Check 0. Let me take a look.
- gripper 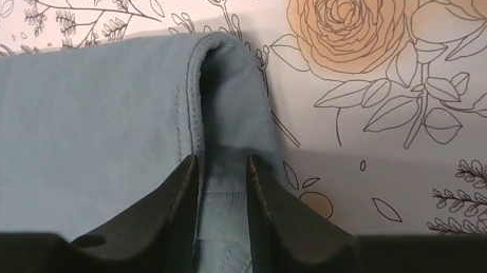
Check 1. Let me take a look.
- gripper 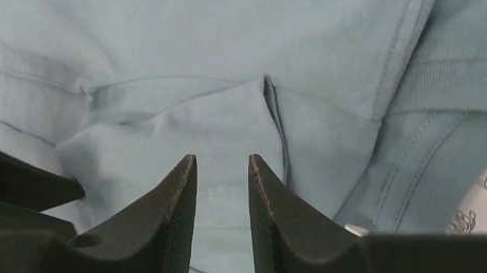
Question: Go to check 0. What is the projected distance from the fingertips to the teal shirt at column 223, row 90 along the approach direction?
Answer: 2.1 centimeters

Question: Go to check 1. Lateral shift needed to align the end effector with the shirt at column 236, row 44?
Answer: Right by 0.7 centimeters

